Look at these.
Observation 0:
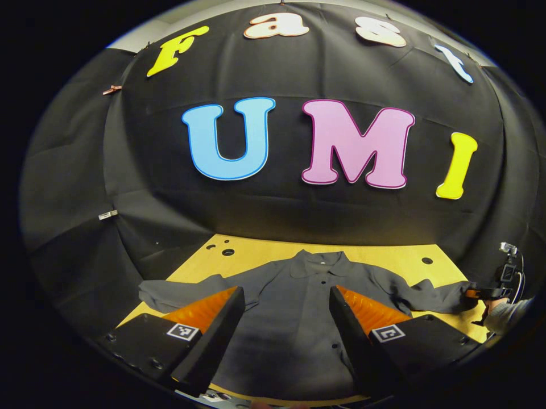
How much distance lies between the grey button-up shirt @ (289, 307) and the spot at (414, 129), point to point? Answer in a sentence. It's about 29.3 inches.
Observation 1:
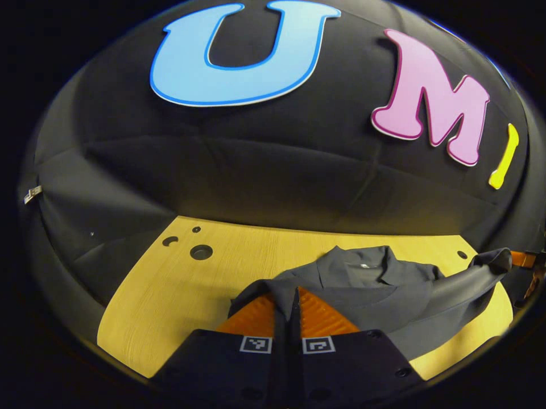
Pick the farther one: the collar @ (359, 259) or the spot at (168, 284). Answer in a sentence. I'd go with the collar @ (359, 259).
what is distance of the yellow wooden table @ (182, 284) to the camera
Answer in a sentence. It's roughly 11.8 inches from the lens.
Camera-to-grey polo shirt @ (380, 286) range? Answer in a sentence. It's 12.2 inches away.
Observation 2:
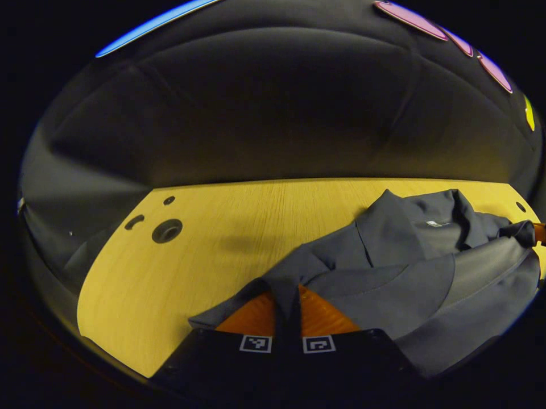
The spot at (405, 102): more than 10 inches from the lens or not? no
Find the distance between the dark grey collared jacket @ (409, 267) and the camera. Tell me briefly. 5.5 inches, roughly.
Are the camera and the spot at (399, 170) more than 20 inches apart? no
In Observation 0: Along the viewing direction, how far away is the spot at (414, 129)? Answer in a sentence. The spot at (414, 129) sits about 16.1 inches away.
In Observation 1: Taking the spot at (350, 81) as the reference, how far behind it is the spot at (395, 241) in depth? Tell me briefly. 9.9 inches.
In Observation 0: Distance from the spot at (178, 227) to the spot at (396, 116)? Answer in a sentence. My estimate is 41.1 inches.
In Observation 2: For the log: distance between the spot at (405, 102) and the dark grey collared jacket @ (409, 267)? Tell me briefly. About 8.6 inches.
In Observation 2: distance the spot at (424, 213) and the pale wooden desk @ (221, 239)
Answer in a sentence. I'd say 11.1 inches.
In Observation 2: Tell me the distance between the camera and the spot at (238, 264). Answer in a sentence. The camera is 7.2 inches from the spot at (238, 264).
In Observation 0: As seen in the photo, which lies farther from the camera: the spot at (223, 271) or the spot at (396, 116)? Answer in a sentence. The spot at (223, 271) lies farther out.
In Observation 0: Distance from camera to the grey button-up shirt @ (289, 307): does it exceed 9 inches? yes
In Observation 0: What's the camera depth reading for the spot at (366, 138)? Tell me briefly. Approximately 18.7 inches.
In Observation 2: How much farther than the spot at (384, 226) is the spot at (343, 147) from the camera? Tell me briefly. 1.4 inches behind.
